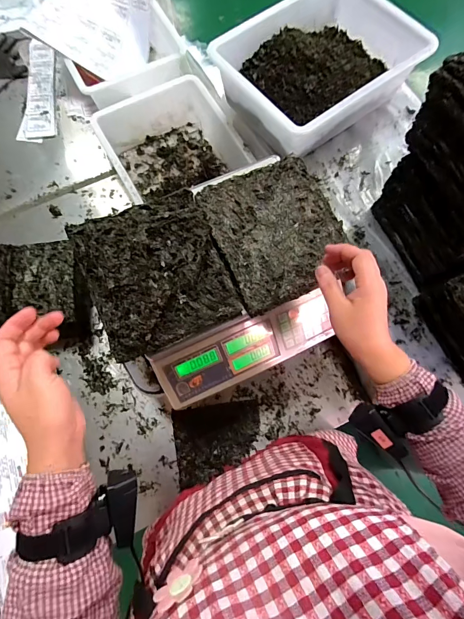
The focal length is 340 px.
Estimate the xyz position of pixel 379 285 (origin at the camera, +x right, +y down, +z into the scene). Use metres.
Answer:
(0.168, -0.027, 0.393)

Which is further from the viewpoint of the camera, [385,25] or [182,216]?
[385,25]

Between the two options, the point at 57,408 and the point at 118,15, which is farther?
the point at 118,15

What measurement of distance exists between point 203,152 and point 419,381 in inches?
29.75

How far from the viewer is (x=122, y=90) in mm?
869

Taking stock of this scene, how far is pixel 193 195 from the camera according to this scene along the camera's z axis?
50.1 cm

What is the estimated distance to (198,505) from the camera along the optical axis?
430mm

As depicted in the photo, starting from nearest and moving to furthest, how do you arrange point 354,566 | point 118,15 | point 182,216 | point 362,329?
point 354,566 < point 362,329 < point 182,216 < point 118,15

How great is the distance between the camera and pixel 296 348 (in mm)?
570

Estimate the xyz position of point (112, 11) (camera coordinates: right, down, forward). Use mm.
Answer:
(-315, -781, 920)

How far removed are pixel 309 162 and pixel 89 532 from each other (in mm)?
708

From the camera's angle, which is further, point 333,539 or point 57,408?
point 57,408

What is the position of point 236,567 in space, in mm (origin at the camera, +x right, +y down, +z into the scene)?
(3, 188, 240)

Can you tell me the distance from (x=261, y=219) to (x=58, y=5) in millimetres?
908

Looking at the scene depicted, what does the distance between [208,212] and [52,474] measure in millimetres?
375

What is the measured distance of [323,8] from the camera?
75.9cm

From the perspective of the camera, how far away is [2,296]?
0.642 m

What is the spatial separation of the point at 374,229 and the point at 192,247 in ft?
1.287

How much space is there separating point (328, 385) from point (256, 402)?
16.0 centimetres

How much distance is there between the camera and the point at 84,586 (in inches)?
11.25

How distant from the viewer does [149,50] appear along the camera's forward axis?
0.956m

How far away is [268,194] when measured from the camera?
515 millimetres

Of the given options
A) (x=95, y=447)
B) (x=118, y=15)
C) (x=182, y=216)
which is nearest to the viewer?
(x=182, y=216)
